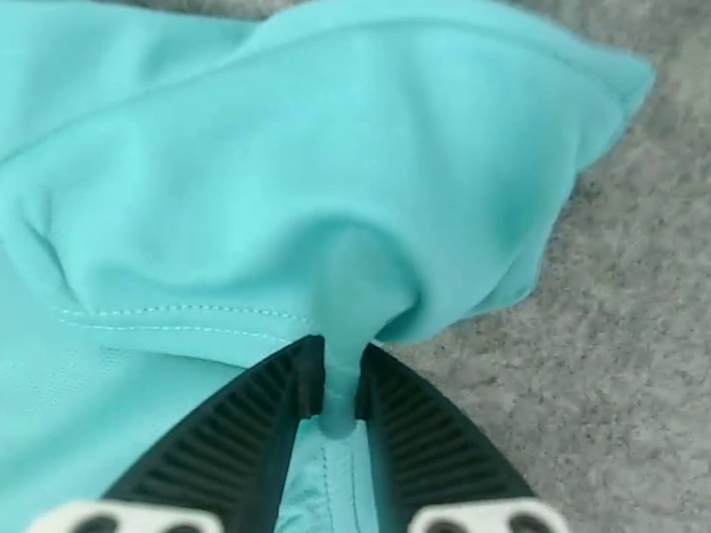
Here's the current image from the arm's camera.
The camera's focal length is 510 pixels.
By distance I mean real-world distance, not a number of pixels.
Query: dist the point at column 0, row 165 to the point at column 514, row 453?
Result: 16.3 centimeters
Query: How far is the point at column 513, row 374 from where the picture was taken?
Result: 15.1 centimeters
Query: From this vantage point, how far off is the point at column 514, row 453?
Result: 16.0 centimeters
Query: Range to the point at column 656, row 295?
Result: 14.4 centimeters
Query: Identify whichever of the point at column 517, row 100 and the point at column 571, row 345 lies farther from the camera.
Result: the point at column 571, row 345
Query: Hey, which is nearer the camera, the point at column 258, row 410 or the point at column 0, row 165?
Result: the point at column 258, row 410
